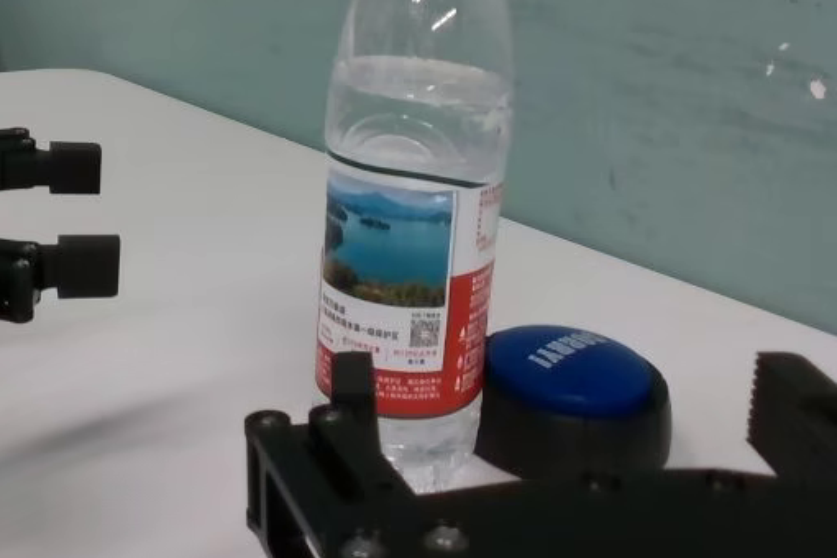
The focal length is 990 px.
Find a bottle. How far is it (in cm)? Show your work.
Position in the image: (411, 168)
Edges: (327, 151), (504, 169)
Size in the image = √((504 − 327)² + (169 − 151)²) = 178 px
Actual size ≈ 5.9 cm
Depth = focal length × actual size ÷ size in the image = 990 × 5.9 ÷ 178 = 32.8 cm
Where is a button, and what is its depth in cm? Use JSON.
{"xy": [573, 388], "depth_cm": 37.7}
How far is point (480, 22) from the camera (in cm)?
31.8
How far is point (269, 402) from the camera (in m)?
0.429
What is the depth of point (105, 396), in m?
0.427
